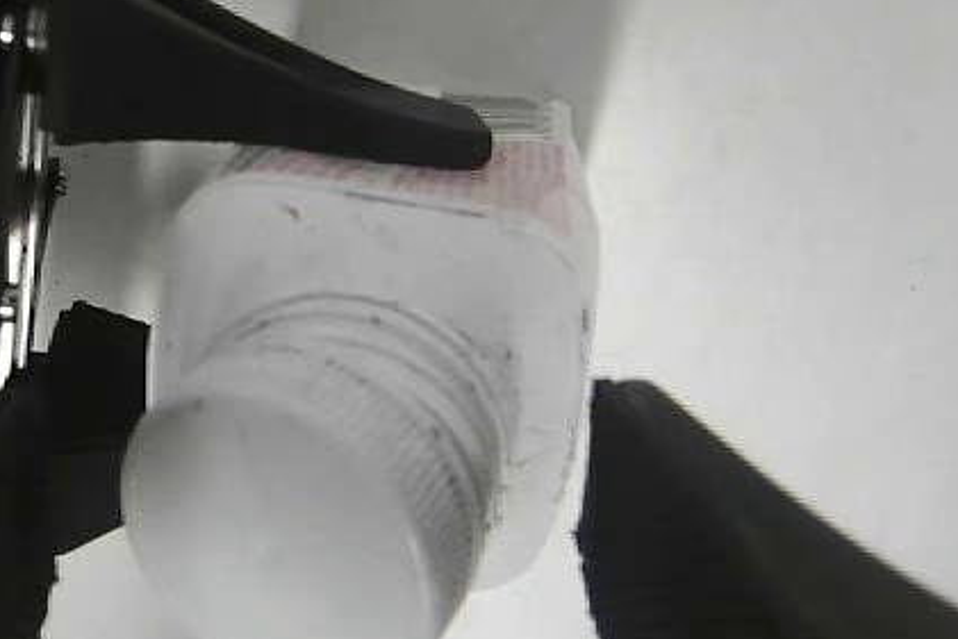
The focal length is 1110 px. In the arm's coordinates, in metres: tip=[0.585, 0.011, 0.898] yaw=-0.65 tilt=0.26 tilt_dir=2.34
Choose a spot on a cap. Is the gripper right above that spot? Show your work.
Cap: pixel (306, 535)
Spot straight below the gripper: (320, 464)
Gap right in the picture ≈ 0.000 m
Gap up in the picture ≈ -0.005 m
Picture right, in the arm's axes = (cos(yaw), sin(yaw)) = (cos(-0.65), sin(-0.65)) = (0.796, -0.605)
Picture up, in the arm's axes = (-sin(yaw), cos(yaw)) = (0.605, 0.796)
Move = gap right × picture right + gap up × picture up = 0.000 × (0.796, -0.605) + (-0.005) × (0.605, 0.796) = (-0.003, -0.004) m
Goal = tip + move = (0.585, 0.011) + (-0.003, -0.004) = (0.582, 0.007) m
Distance to move = √((-0.003)² + (-0.004)²) = 0.005 m
Lined up (within 0.02 m)? 0.005 < 0.02, so yes
